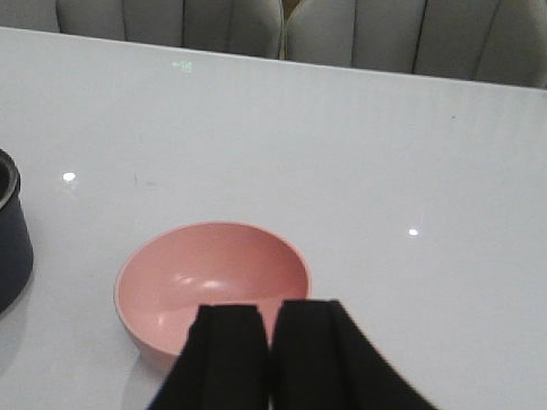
What is the depth value of the spot at (498, 3)? I need it in centimeters. Answer in JSON.

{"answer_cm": 99.1}

What is the depth value of the spot at (115, 374)? I need it in centimeters. Answer in JSON.

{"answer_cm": 38.7}

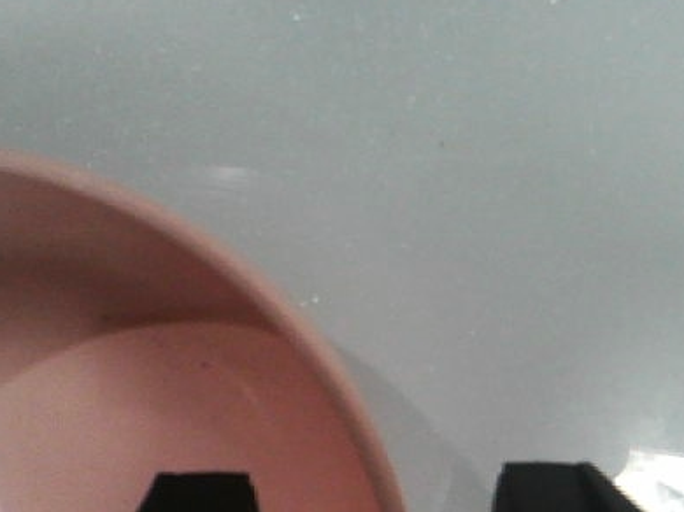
What is the depth value of the spot at (483, 379)? I need it in centimeters. Answer in JSON.

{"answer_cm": 17.4}

What is the depth value of the spot at (269, 435)? I need it in centimeters. Answer in JSON.

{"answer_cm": 17.0}

